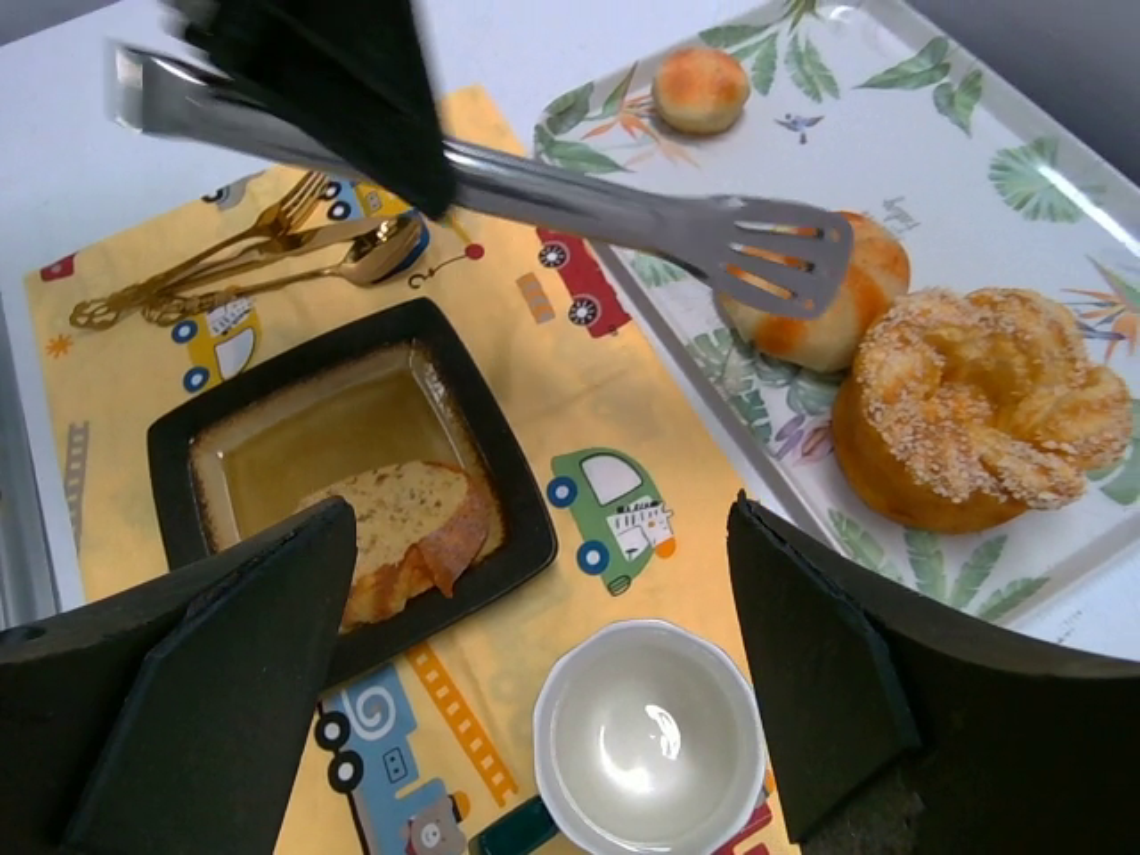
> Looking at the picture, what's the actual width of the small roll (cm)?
6.6
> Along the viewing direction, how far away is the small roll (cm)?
47.4
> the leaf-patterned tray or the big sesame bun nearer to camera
big sesame bun
